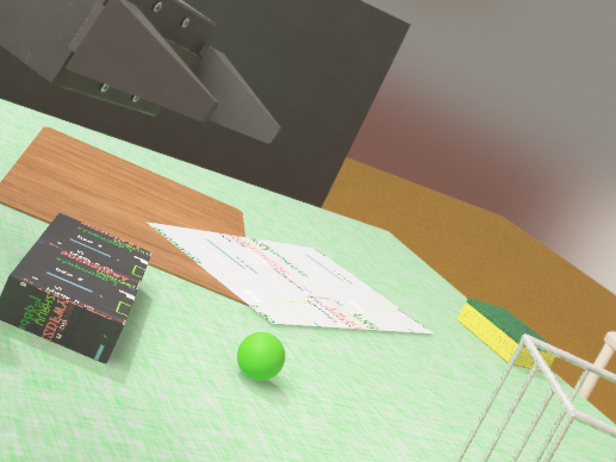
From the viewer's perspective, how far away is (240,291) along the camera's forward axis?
3.558ft

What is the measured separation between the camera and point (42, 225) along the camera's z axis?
1.008m

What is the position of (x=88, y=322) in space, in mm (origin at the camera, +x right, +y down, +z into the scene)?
(-157, 65, 781)

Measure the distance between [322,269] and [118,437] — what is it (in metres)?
0.632

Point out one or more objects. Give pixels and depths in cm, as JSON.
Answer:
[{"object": "ball", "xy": [261, 356], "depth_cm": 87.0}, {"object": "box", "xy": [74, 287], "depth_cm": 80.4}, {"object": "sponge", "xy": [501, 331], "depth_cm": 132.5}]

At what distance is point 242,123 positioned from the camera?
1.687ft

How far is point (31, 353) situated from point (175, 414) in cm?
10.9

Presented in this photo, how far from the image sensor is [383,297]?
1.318 meters

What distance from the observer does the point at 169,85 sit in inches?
16.41

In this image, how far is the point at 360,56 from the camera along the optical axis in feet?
6.028

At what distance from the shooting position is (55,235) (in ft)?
2.925

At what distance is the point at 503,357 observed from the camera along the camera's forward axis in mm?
1311

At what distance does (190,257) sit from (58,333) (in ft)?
1.112

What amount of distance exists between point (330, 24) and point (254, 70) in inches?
5.93

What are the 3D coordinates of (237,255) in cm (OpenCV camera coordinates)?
(-7.8, 2.7, 120.0)
